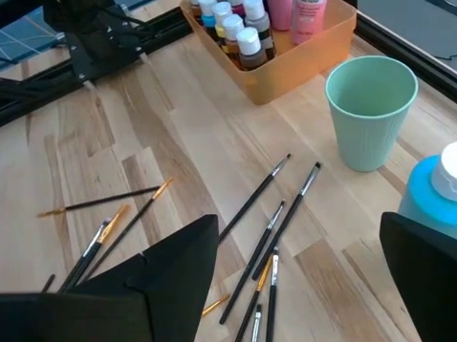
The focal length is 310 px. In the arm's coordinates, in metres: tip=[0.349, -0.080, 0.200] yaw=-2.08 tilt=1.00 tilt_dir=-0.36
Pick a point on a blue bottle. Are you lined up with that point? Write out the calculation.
Blue bottle: at (451, 196)
Spot straight below the gripper: (339, 326)
Gap right in the image ≈ 0.076 m
Gap up in the image ≈ 0.041 m
Image right, in the arm's axes = (cos(yaw), sin(yaw)) = (cos(-2.08), sin(-2.08)) = (-0.487, -0.873)
Image up, in the arm's axes = (-sin(yaw), cos(yaw)) = (0.873, -0.487)
Move = gap right × image right + gap up × image up = 0.076 × (-0.487, -0.873) + 0.041 × (0.873, -0.487) = (-0.001, -0.086) m
Goal = tip + move = (0.349, -0.080) + (-0.001, -0.086) = (0.348, -0.166) m
Length of the move = √((-0.001)² + (-0.086)²) = 0.086 m
Lined up (within 0.02 m)? 0.086 ≥ 0.02, so no
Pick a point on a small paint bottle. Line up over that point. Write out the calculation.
Small paint bottle: at (253, 56)
Spot straight below the gripper: (339, 326)
Gap right in the image ≈ -0.066 m
Gap up in the image ≈ 0.291 m
Image right, in the arm's axes = (cos(yaw), sin(yaw)) = (cos(-2.08), sin(-2.08)) = (-0.487, -0.873)
Image up, in the arm's axes = (-sin(yaw), cos(yaw)) = (0.873, -0.487)
Move = gap right × image right + gap up × image up = -0.066 × (-0.487, -0.873) + 0.291 × (0.873, -0.487) = (0.286, -0.084) m
Goal = tip + move = (0.349, -0.080) + (0.286, -0.084) = (0.635, -0.164) m
Length of the move = √(0.286² + (-0.084)²) = 0.298 m
Lined up to begin with (within 0.02 m)? 0.298 ≥ 0.02, so no
